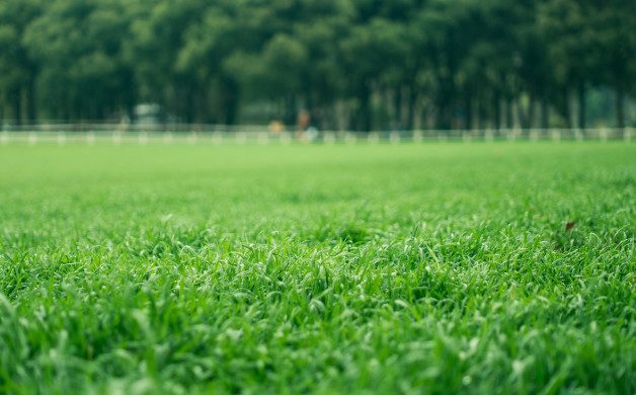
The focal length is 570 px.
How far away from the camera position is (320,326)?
2123 mm

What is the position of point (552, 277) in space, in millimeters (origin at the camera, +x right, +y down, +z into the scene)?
(1167, 396, 2857)

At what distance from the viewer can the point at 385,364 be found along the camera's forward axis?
1.77 meters

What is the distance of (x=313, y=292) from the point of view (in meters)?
2.59

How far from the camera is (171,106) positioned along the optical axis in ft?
234

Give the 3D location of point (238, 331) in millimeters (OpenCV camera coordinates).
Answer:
(-281, 474, 2025)

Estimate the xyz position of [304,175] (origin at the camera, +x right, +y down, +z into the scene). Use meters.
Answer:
(-0.32, -0.51, 13.33)

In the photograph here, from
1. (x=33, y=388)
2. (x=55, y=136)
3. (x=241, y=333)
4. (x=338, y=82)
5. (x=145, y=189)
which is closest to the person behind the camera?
(x=33, y=388)

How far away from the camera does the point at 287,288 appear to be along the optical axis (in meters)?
2.57

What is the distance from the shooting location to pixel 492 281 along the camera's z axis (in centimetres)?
270

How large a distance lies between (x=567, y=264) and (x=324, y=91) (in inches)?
2280

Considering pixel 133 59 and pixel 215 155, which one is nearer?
pixel 215 155

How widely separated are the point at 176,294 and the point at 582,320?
5.48 ft

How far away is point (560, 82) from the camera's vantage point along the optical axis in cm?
4950

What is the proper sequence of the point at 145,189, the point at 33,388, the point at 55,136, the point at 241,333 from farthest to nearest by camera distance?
the point at 55,136
the point at 145,189
the point at 241,333
the point at 33,388

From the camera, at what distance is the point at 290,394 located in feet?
5.42

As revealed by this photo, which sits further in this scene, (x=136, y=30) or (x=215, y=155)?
(x=136, y=30)

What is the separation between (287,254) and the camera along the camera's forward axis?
315 centimetres

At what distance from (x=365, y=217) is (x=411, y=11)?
183 ft

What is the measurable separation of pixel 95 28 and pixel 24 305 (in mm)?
67143

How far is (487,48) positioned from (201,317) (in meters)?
54.9

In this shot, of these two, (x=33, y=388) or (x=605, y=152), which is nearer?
(x=33, y=388)

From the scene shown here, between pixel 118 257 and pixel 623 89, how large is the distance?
56438 millimetres
